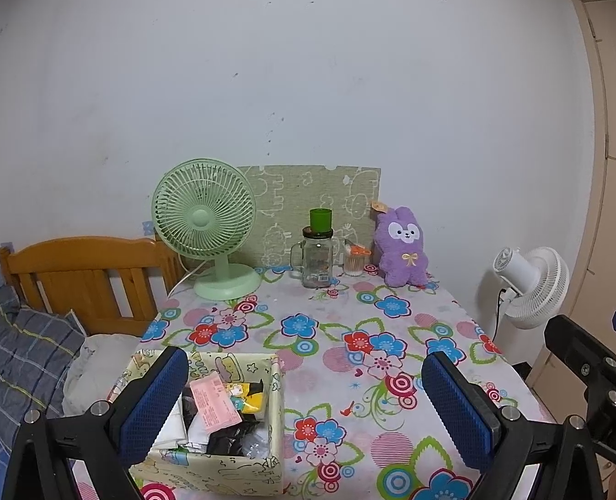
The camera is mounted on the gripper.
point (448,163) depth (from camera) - 73.5 cm
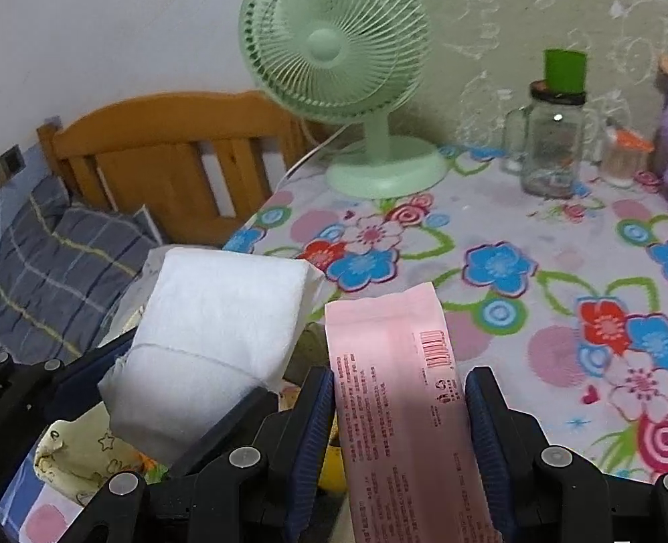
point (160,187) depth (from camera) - 91.5 cm
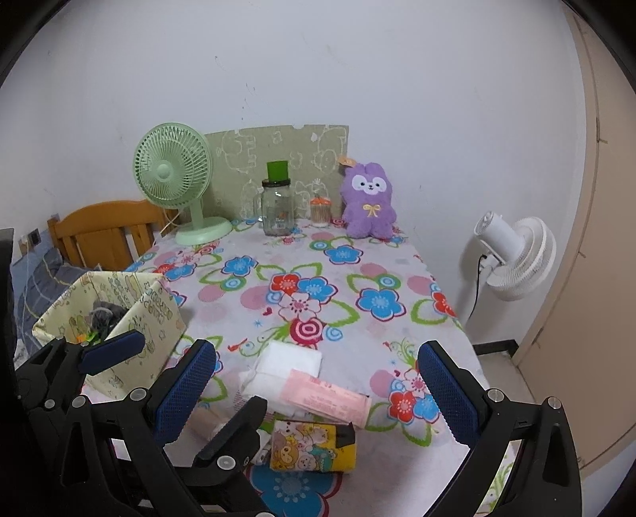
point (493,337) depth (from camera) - 100.5 cm
